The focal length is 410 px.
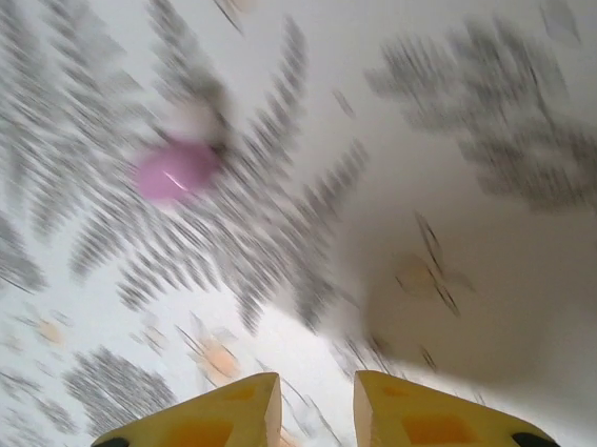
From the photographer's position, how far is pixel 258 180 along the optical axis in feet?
0.328

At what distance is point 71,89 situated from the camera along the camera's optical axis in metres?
0.115

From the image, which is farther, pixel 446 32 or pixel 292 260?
pixel 292 260

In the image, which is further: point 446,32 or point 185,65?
point 185,65

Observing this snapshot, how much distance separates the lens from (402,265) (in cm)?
9.2

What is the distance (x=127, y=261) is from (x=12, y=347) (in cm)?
9.3

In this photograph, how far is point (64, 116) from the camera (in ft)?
0.391

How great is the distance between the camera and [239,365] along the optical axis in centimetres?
12.3

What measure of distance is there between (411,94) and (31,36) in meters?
0.104

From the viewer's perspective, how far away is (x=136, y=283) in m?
0.130

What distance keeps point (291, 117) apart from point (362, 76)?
1.8cm

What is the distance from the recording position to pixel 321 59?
0.279 feet

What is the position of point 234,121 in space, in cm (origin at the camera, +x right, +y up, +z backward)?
(-1.5, 2.4, -9.8)

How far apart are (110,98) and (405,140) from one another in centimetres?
7.8

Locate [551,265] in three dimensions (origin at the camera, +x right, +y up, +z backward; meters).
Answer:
(0.050, -0.008, -0.079)

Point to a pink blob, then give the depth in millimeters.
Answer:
(175,173), 103 millimeters

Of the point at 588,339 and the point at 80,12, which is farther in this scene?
the point at 80,12

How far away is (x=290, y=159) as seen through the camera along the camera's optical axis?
9.5cm
